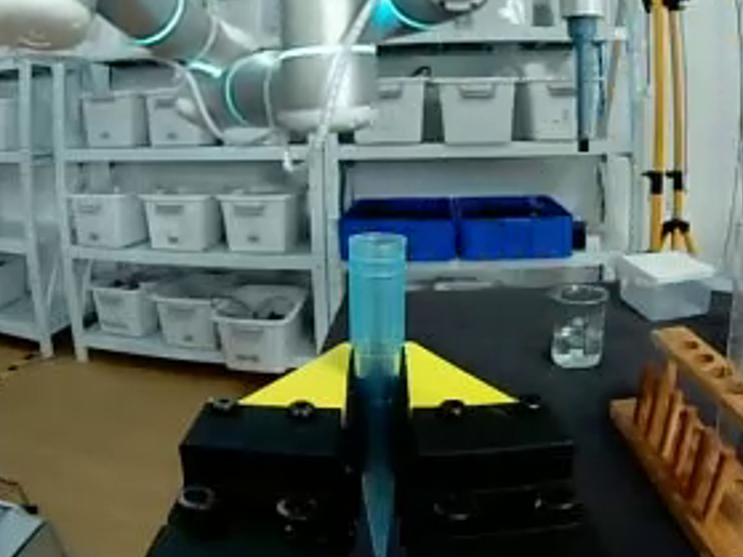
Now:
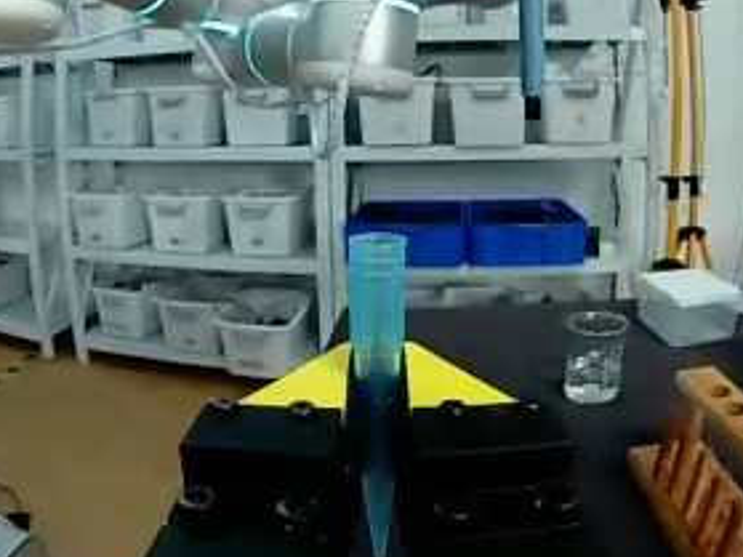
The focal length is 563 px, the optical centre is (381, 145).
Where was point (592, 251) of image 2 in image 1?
[578, 245]
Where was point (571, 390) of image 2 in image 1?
[558, 357]
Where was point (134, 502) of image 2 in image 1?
[138, 494]
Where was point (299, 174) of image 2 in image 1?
[293, 173]
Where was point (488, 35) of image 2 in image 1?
[476, 37]
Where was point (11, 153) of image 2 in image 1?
[10, 154]
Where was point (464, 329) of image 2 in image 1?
[455, 312]
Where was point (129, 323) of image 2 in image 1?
[127, 321]
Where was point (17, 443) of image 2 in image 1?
[20, 439]
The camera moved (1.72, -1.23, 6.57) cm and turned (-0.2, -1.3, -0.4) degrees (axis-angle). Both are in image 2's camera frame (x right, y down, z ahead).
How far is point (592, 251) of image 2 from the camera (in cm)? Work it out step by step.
Same point in image 1: (578, 245)
Lens distortion: too large to triangulate
Estimated depth ~ 197.2 cm
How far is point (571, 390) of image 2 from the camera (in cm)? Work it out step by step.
Same point in image 1: (558, 357)
Lens distortion: too large to triangulate
Estimated depth ~ 51.5 cm
